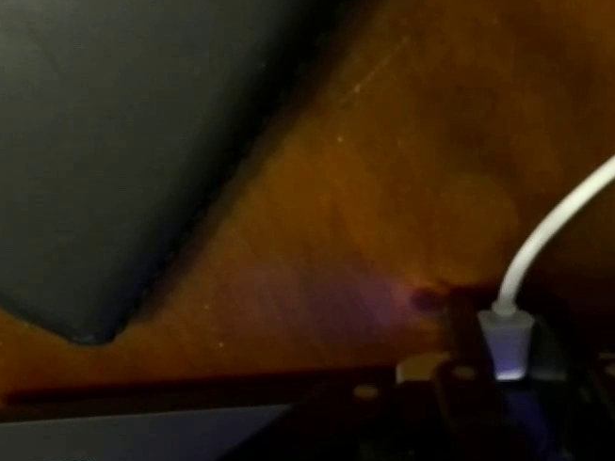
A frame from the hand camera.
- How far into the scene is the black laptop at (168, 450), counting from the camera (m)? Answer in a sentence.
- The depth of the black laptop at (168, 450) is 0.177m.
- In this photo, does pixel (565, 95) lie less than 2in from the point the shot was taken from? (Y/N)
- N
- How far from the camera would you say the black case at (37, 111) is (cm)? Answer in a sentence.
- In camera coordinates, the black case at (37, 111) has a depth of 13.5cm.
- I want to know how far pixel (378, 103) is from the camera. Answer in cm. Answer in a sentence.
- Pixel (378, 103) appears at a camera distance of 14.0cm.
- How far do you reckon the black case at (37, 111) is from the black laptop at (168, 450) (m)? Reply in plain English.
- Straight-line distance, the black case at (37, 111) to the black laptop at (168, 450): 0.089m.
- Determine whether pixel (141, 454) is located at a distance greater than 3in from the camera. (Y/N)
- Y
